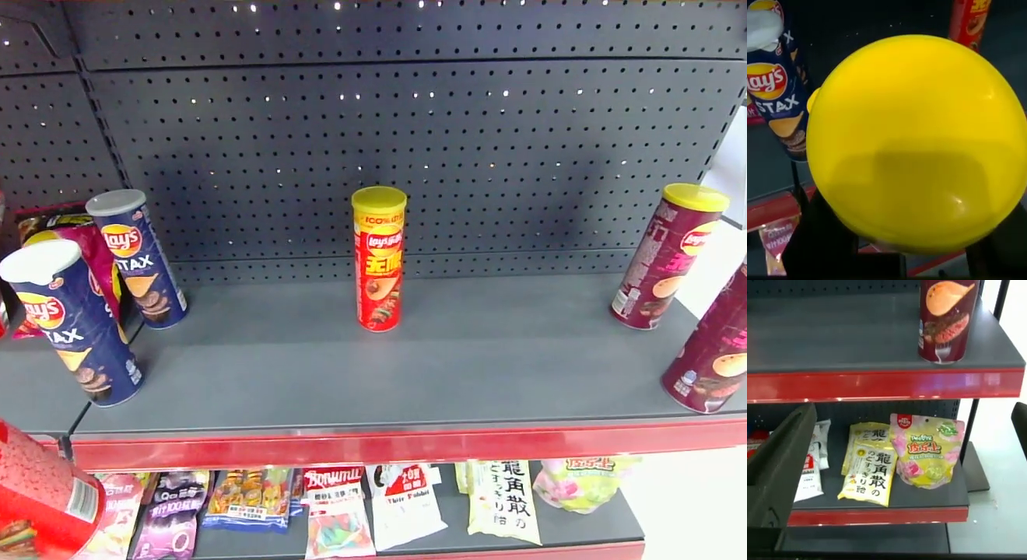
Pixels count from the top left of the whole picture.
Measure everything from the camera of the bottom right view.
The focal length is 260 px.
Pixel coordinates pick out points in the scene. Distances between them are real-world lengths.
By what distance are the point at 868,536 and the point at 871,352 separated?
2.774 ft

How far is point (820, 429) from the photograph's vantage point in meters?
0.778

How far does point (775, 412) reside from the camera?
2.697ft

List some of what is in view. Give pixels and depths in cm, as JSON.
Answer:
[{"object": "maroon can", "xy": [947, 319], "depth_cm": 29.9}]

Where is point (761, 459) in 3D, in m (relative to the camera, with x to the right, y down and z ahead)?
(-0.042, 0.014, 0.087)

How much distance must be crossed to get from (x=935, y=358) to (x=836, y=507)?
1.568 ft

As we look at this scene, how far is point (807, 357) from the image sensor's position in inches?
14.77

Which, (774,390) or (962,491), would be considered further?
(962,491)

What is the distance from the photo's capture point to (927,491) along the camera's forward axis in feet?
2.201

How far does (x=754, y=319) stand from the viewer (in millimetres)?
488

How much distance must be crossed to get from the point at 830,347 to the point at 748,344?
138mm

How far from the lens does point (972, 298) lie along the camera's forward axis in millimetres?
293

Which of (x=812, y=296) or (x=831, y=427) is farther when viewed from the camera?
(x=831, y=427)

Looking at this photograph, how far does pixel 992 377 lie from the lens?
0.344m

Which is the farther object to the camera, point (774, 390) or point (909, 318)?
point (909, 318)

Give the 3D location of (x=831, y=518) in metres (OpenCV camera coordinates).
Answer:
(-0.143, 0.257, 0.665)

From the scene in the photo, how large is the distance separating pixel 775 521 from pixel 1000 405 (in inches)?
66.72

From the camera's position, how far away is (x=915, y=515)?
65.7 cm
